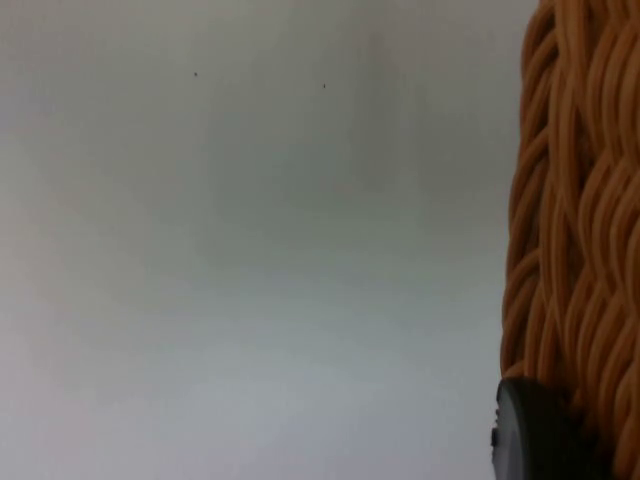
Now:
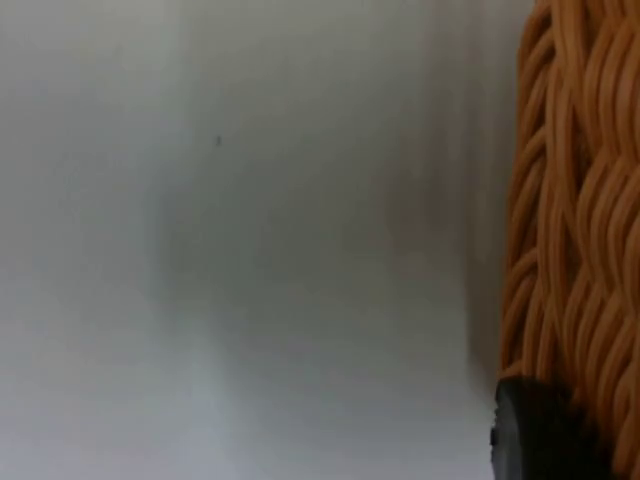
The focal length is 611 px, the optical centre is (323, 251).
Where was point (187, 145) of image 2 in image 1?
[308, 92]
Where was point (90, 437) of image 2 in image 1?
[252, 248]
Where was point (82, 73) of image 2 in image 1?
[260, 48]
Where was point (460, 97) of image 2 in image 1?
[454, 78]
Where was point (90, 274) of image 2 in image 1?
[257, 156]
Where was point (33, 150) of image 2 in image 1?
[235, 86]
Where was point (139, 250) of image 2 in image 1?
[282, 146]
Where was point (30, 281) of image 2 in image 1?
[229, 155]
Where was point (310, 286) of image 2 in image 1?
[369, 180]
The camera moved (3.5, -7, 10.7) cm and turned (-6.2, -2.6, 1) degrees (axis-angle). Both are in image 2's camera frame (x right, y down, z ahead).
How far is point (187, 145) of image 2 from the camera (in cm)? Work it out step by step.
Same point in image 1: (308, 92)
Lens distortion: small
Corrected for the turn = (308, 92) rotated by (6.2, 2.6, -1) degrees = (332, 19)
Shift in x = 332 − 187 = 145 px
Pixels from centre = 332 − 323 = 9 px
Depth = (focal length × move right − pixels from centre × move ahead) ÷ shift = (611 × 3.5 − 9 × 10.7) ÷ 145 = (2138.5 − 96.3) ÷ 145 = 2042.2 ÷ 145 = 14.1 cm
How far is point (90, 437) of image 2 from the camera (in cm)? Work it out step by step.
Same point in image 1: (252, 248)
Lens distortion: small
Corrected for the turn = (252, 248) rotated by (6.2, 2.6, -1) degrees = (279, 183)
Shift in y = 183 − 437 = -254 px
Pixels from centre = 183 − 251 = -68 px
Depth = (focal length × move down − pixels from centre × move ahead) ÷ shift = (611 × (-7) − (-68) × 10.7) ÷ (-254) = (-4277 − (-727.6)) ÷ (-254) = -3549.4 ÷ (-254) = 14.0 cm
